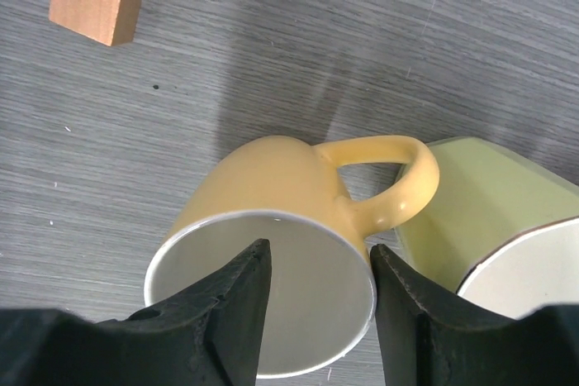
The side of the gripper that the small wooden block is on is the left.
The remaining forward travel before the fingers are even with the small wooden block is 6.9 centimetres.
The straight-line distance between the gripper tips and the yellow mug at pixel (x=270, y=196) is 4.2 centimetres.
